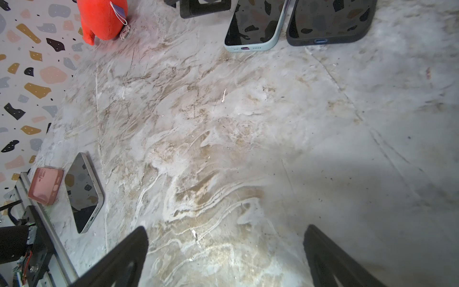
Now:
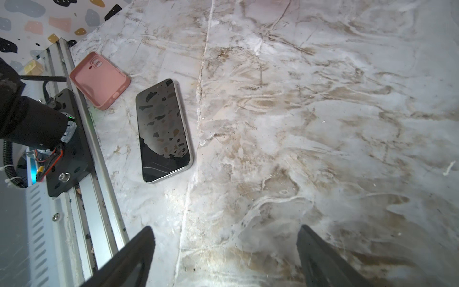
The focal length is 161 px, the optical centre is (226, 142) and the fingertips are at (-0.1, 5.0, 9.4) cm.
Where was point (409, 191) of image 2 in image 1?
[209, 126]
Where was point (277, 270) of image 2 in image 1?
[156, 233]
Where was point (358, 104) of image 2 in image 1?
[176, 90]
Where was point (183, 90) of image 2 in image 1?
[91, 153]
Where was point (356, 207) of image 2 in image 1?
[186, 158]
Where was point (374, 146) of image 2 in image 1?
[188, 111]
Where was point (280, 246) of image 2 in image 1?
[156, 216]
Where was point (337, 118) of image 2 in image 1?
[168, 108]
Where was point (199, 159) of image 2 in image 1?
[107, 193]
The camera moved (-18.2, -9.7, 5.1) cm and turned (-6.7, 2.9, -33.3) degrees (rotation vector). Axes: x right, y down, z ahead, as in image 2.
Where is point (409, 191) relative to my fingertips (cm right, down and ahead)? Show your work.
Same point in image 1: (209, 126)
Lens distortion: small
Corrected for the turn = (209, 126) rotated by (6.7, -2.9, 33.3) degrees = (218, 98)
Shift in x = 218 − 409 = -191 px
Pixels from centre = 218 − 226 = -8 px
Depth = (focal length × move right − pixels from centre × move ahead) / shift = (161 × (-18.2) − (-8) × 5.1) / (-191) = (-2930.2 − (-40.8)) / (-191) = -2889.4 / (-191) = 15.1 cm
Right of the camera ≈ 17.2 cm
Down from the camera ≈ 4.3 cm
Offset = (right, down, depth) − fingertips = (17.2, 4.3, 15.1) − (-0.1, 5.0, 9.4) = (17.3, -0.7, 5.7) cm
Would the fingertips close on that exact spot? no
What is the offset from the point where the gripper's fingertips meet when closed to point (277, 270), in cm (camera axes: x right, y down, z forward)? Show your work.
Same point in image 1: (156, 233)
Lens distortion: small
Corrected for the turn = (156, 233) rotated by (6.7, -2.9, 33.3) degrees = (116, 159)
Shift in x = 116 − 277 = -161 px
Pixels from centre = 116 − 226 = -110 px
Depth = (focal length × move right − pixels from centre × move ahead) / shift = (161 × (-18.2) − (-110) × 5.1) / (-161) = (-2930.2 − (-561)) / (-161) = -2369.2 / (-161) = 14.7 cm
Right of the camera ≈ 4.6 cm
Down from the camera ≈ 11.0 cm
Offset = (right, down, depth) − fingertips = (4.6, 11.0, 14.7) − (-0.1, 5.0, 9.4) = (4.7, 6.0, 5.3) cm
Would the fingertips close on that exact spot? no
